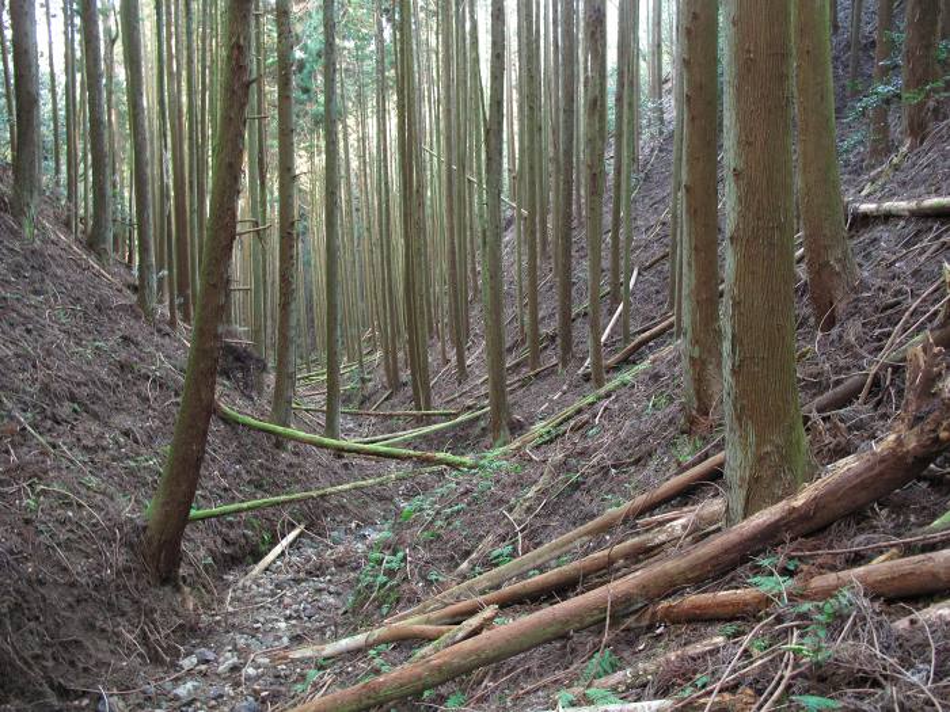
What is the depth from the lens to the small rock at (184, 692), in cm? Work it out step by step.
Edges: (176, 701), (198, 681)
True span across the line of sight ≈ 17.2 cm
Apparent span = √((198 - 176)² + (701 - 681)²) = 30 px
Focal length ≈ 770 px
Distance from the camera = focal length · true span / apparent span = 770 · 17.2 / 30 = 441.5 cm
